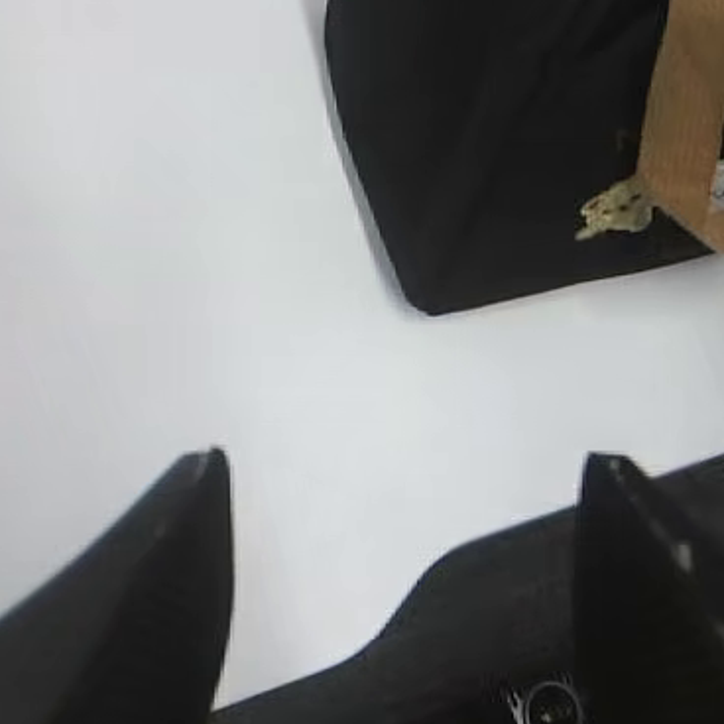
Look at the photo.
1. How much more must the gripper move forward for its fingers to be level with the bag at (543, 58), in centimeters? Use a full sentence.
Depth-wise, along the approach, the bag at (543, 58) lies in front of the fingers by 17.9 centimeters.
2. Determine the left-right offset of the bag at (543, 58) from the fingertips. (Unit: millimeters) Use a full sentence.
Lining my fingers up with the bag at (543, 58) takes a sideways move of 40 millimeters to the right.
